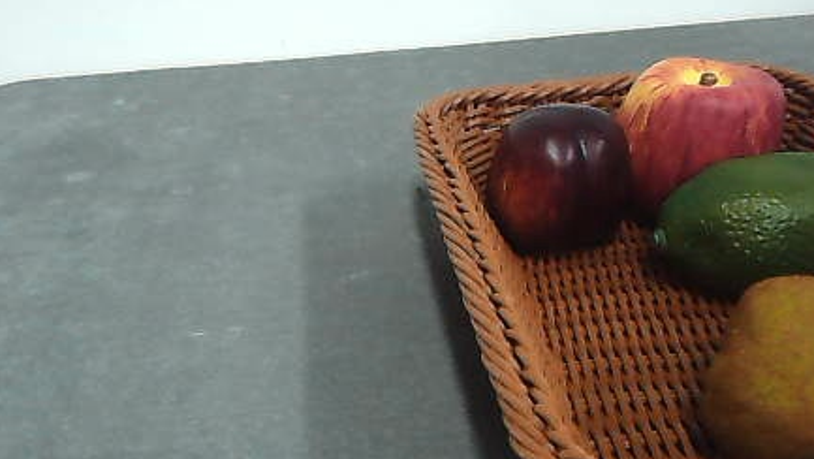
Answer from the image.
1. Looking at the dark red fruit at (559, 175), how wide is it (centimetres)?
6.2 cm, roughly.
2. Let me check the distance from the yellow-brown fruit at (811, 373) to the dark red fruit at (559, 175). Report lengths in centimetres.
Somewhere around 14.1 cm.
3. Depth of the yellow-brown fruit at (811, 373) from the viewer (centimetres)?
Looks like 24.1 cm.
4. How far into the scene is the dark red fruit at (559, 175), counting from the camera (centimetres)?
Its depth is about 35.4 cm.
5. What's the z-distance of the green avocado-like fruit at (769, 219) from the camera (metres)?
0.318 m or so.
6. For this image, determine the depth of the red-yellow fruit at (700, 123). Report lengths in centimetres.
About 35.7 cm.
